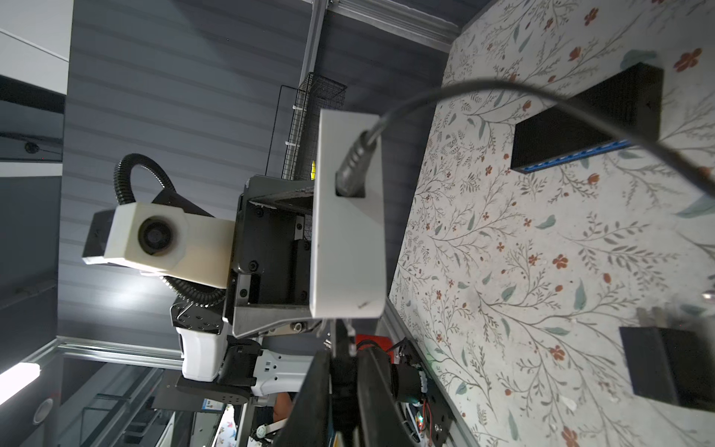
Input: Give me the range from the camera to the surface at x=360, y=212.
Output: It's roughly 8.2 centimeters from the lens.
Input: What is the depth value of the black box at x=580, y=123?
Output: 27.8 centimeters or so.
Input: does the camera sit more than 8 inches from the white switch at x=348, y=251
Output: no
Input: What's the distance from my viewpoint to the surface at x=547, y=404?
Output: About 28.1 centimeters.
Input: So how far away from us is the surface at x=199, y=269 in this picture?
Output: About 17.7 centimeters.
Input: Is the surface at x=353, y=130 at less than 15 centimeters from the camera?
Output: yes
